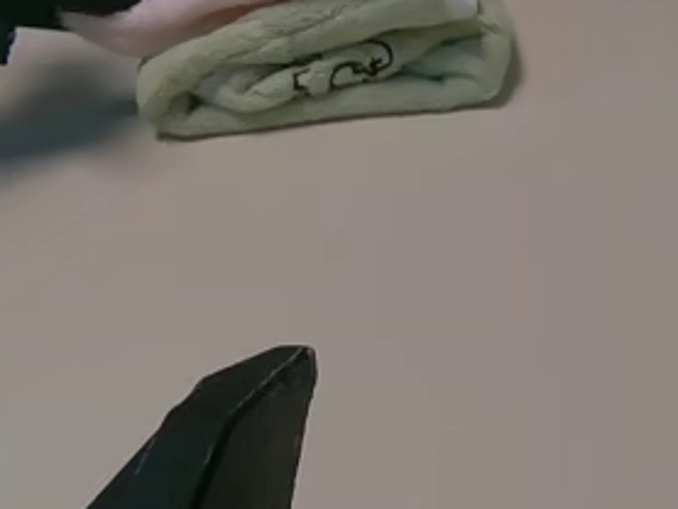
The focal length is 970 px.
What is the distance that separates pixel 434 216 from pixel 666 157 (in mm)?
113

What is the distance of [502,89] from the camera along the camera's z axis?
1.674 ft

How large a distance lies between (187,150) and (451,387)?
0.231 metres

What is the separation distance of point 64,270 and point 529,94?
0.246 meters

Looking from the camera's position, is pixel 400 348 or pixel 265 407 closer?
pixel 265 407

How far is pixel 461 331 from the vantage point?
0.333m

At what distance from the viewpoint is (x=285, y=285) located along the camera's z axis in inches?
14.82

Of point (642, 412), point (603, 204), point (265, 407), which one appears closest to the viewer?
point (265, 407)

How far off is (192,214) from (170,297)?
0.064m

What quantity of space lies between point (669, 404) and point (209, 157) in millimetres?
268

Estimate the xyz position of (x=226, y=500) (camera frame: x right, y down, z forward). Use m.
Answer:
(-0.011, 0.025, 0.098)

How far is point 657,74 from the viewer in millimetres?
506

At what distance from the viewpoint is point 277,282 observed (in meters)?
0.379

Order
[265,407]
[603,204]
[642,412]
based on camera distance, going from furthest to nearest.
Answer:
[603,204], [642,412], [265,407]

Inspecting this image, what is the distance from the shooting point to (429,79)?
1.649 ft

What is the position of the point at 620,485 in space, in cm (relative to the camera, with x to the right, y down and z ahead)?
(7.8, 6.4, 26.0)

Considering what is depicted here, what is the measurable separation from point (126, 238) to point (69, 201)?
50 mm

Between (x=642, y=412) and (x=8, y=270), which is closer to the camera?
(x=642, y=412)

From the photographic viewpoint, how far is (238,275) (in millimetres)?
388

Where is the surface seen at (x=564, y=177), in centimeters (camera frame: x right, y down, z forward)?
(10.0, -3.4, 42.1)

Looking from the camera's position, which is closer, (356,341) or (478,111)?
(356,341)

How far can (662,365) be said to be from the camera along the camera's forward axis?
0.303 m

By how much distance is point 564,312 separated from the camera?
0.335 meters
